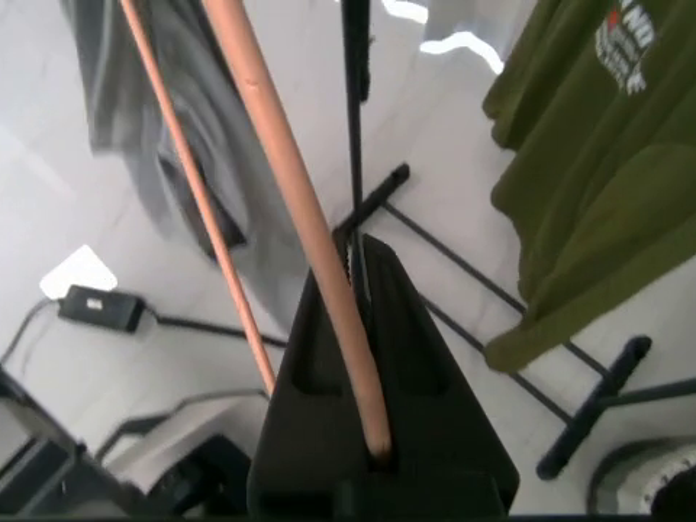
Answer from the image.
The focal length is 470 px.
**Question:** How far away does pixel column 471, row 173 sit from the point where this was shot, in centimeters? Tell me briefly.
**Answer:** Pixel column 471, row 173 is at a depth of 134.6 cm.

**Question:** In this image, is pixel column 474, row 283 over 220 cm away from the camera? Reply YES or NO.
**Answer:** NO.

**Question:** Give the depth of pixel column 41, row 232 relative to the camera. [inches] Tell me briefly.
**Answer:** The camera sees pixel column 41, row 232 at a depth of 51.9 in.

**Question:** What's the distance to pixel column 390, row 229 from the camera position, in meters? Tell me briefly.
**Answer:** Pixel column 390, row 229 is at a depth of 1.283 m.

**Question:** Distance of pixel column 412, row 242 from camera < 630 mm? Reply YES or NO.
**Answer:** NO.

